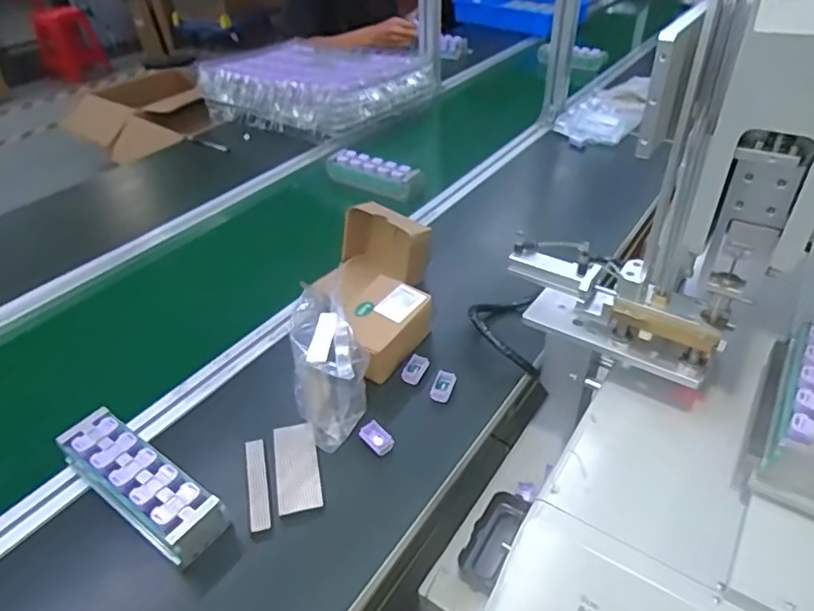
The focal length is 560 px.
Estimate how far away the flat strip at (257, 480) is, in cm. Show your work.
Endpoints: (255, 440), (260, 532)
Real size ≈ 9.3 cm
Size in the image = √((260 - 255)² + (532 - 440)²) = 92 px
Distance = focal length · real size / size in the image = 560 · 9.3 / 92 = 56.6 cm
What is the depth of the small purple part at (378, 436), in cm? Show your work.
Endpoints: (364, 425), (390, 451)
Real size ≈ 4.0 cm
Size in the image = √((390 - 364)² + (451 - 425)²) = 37 px
Distance = focal length · real size / size in the image = 560 · 4.0 / 37 = 60.5 cm
